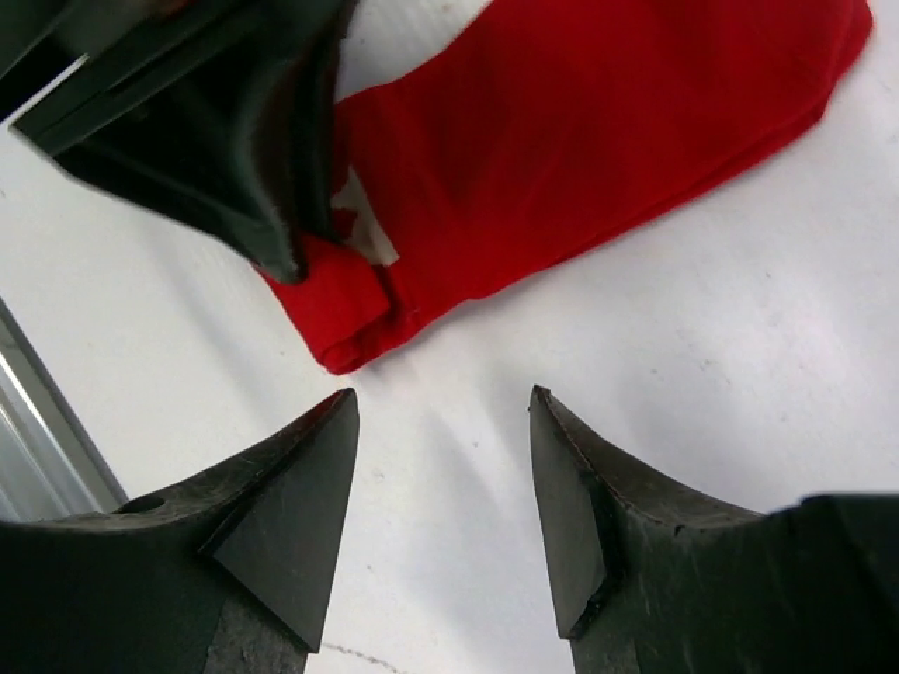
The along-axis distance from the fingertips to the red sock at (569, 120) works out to 8.1 centimeters.
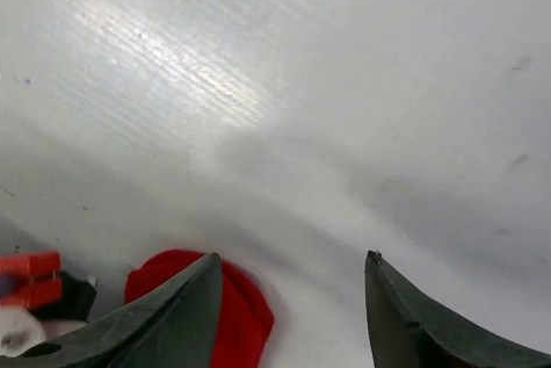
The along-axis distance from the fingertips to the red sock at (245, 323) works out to 2.1 centimeters.
